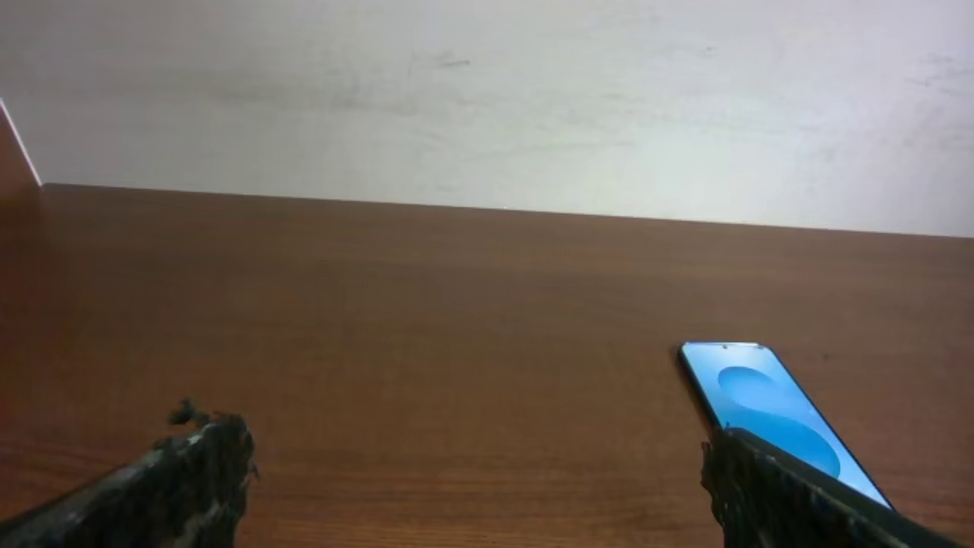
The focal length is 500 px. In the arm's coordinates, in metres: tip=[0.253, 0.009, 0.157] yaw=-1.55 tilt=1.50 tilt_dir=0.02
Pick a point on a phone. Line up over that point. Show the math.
Phone: at (755, 401)
Where the gripper would land: below the image
Error right in the image: about 0.195 m
Error up in the image: about 0.191 m
Image right, in the arm's axes = (cos(yaw), sin(yaw)) = (cos(-1.55), sin(-1.55)) = (0.021, -1.000)
Image up, in the arm's axes = (-sin(yaw), cos(yaw)) = (1.000, 0.021)
Move = error right * image right + error up * image up = 0.195 * (0.021, -1.000) + 0.191 * (1.000, 0.021) = (0.195, -0.191) m
Target = tip + move = (0.253, 0.009) + (0.195, -0.191) = (0.448, -0.182) m
Distance to move = sqrt(0.195^2 + (-0.191)^2) = 0.273 m
Lined up already (within 0.02 m)? 0.273 >= 0.02, so no
